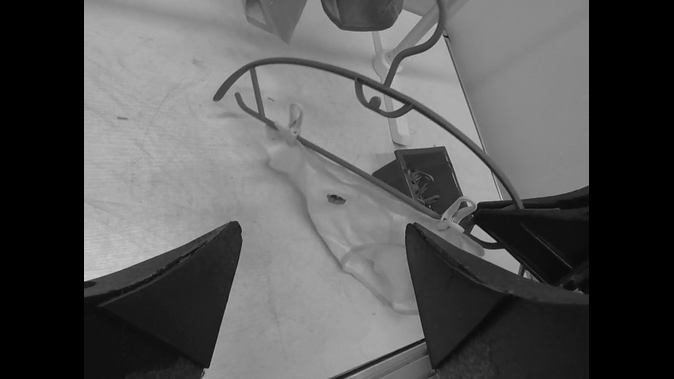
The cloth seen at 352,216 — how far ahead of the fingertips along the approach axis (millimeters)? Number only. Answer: 130
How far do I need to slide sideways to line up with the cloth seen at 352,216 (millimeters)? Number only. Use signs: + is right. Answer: +24
